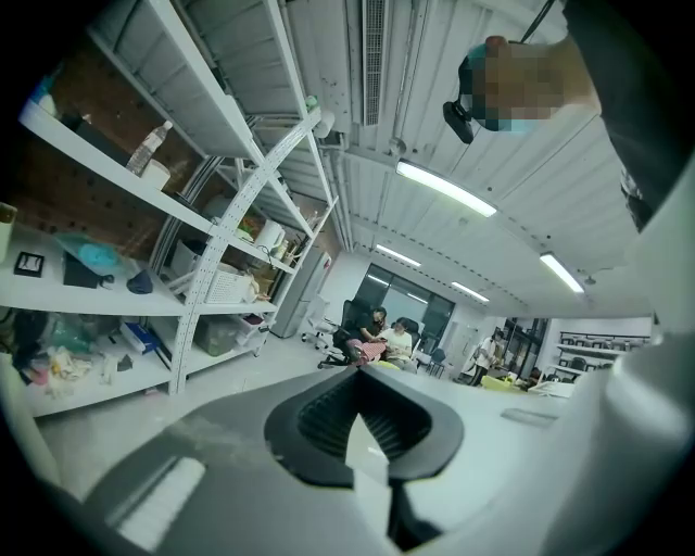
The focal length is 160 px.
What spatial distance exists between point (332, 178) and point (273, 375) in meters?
2.520

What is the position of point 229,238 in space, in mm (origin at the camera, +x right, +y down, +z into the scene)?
(-616, -220, 696)

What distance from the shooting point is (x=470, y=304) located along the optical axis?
4398 mm

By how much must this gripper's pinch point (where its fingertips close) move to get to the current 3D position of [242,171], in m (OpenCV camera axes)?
(-0.647, -0.700, 0.631)

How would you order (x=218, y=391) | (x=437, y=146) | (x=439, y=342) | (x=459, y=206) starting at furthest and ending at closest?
(x=439, y=342) > (x=459, y=206) > (x=437, y=146) > (x=218, y=391)

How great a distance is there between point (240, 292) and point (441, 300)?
4.925m

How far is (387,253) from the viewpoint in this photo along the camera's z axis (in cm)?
445.1

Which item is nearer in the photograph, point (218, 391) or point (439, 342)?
point (218, 391)

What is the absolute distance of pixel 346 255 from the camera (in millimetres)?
4818

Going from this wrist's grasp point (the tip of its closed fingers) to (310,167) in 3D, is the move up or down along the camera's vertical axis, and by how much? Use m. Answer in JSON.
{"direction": "up", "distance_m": 1.001}

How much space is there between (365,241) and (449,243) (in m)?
2.231

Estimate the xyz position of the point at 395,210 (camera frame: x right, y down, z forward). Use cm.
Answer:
(76.5, -129.3, 275.2)

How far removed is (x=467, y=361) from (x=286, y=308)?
5.188 metres

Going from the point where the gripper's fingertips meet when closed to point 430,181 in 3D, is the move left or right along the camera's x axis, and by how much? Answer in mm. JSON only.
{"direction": "right", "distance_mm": 779}

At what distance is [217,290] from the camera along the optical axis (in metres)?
0.761

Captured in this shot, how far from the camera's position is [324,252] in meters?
2.344

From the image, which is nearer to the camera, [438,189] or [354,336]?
[438,189]

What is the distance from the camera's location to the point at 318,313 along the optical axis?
2603 millimetres

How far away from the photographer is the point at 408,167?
54.94 inches

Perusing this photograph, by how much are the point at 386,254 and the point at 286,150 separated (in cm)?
398.2

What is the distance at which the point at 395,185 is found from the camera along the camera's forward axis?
2.192 m

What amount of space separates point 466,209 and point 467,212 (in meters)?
0.068

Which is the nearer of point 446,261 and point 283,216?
point 283,216

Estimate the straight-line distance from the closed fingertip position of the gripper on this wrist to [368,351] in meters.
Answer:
1.709

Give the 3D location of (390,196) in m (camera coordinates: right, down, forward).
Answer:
(0.609, -1.410, 2.469)

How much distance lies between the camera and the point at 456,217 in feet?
7.146

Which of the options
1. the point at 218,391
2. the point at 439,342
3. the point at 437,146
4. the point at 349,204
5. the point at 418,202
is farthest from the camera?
the point at 439,342
